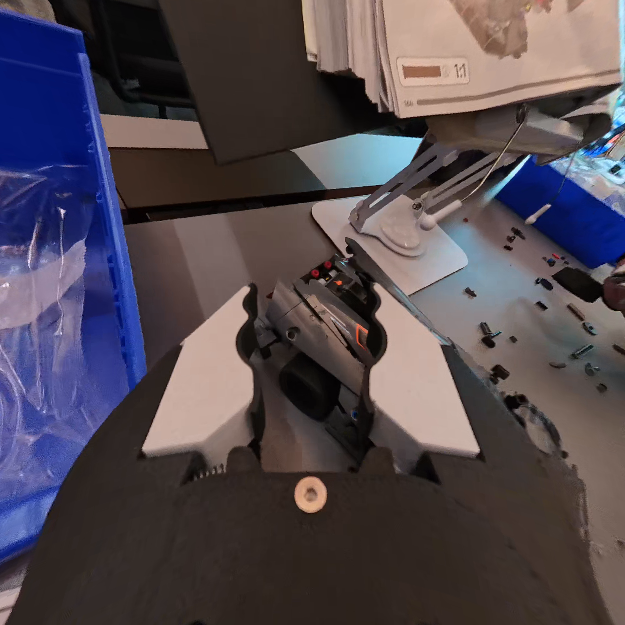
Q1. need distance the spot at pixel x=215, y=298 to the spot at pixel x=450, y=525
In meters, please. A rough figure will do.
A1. 0.21

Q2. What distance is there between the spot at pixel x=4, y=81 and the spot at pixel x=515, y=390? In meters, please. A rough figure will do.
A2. 0.52

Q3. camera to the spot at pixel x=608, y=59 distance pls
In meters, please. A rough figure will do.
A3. 0.16

